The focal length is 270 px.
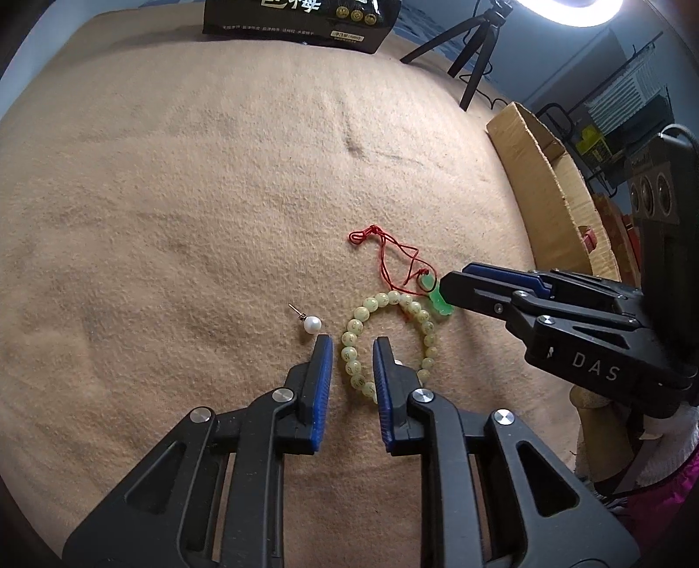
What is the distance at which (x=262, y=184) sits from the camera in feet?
0.48

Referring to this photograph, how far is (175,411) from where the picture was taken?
3.62 inches

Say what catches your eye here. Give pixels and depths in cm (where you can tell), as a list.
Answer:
- pale bead bracelet (390, 337)
- pendant (438, 302): 16.2 cm
- pearl stud (311, 324): 12.7 cm

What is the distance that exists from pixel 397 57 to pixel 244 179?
1.178 feet

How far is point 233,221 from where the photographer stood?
5.22 inches

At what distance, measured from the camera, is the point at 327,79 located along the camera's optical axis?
0.21m

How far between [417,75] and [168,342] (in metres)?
0.42

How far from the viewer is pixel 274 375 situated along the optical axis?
0.12 metres

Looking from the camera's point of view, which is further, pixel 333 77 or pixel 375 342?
pixel 333 77

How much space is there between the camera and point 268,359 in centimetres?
11.8

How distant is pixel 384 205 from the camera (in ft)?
0.58

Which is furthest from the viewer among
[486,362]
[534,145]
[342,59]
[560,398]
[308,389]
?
[342,59]

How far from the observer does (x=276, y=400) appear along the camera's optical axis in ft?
0.25

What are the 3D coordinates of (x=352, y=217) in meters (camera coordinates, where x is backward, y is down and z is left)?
(-0.162, -0.036, -0.001)

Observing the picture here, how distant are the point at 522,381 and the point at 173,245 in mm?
261

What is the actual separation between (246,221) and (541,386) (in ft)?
0.88

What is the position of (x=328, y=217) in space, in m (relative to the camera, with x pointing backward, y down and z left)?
(-0.156, -0.034, 0.013)

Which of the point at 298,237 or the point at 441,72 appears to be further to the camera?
the point at 441,72
